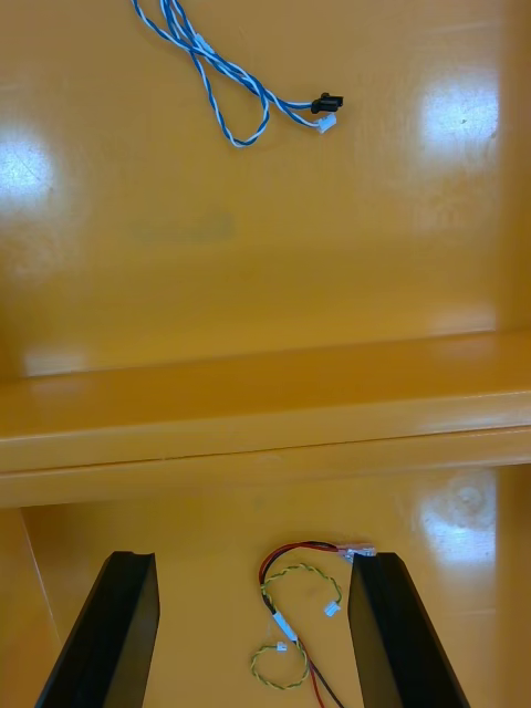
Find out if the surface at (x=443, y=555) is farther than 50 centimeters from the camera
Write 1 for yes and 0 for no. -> 0
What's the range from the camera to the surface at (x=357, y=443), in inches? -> 6.6 inches.
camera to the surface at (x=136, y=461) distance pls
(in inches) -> Somewhere near 6.7 inches.
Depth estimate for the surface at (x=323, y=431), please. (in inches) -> It's 6.5 inches away.
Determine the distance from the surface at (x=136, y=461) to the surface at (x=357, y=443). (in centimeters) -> Around 8.6 centimeters.
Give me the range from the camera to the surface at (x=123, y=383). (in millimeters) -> Depth: 209 millimeters.
